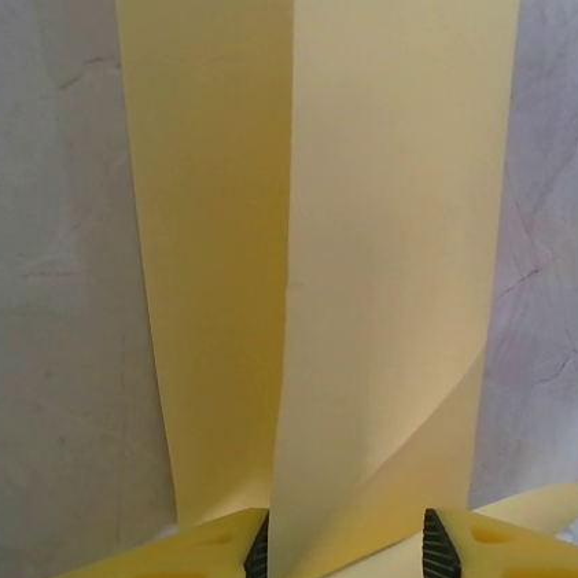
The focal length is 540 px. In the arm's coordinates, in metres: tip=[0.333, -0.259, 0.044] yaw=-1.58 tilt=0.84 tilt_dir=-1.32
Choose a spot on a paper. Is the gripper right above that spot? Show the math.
Paper: at (207, 62)
Spot straight below the gripper: (269, 488)
Error right in the picture ≈ -0.008 m
Error up in the picture ≈ 0.077 m
Picture right, in the arm's axes = (cos(yaw), sin(yaw)) = (cos(-1.58), sin(-1.58)) = (-0.009, -1.000)
Picture up, in the arm's axes = (-sin(yaw), cos(yaw)) = (1.000, -0.009)
Move = error right × picture right + error up × picture up = -0.008 × (-0.009, -1.000) + 0.077 × (1.000, -0.009) = (0.077, 0.007) m
Target = tip + move = (0.333, -0.259) + (0.077, 0.007) = (0.410, -0.252) m
Length of the move = √(0.077² + 0.007²) = 0.077 m
Lined up (within 0.02 m)? 0.077 ≥ 0.02, so no
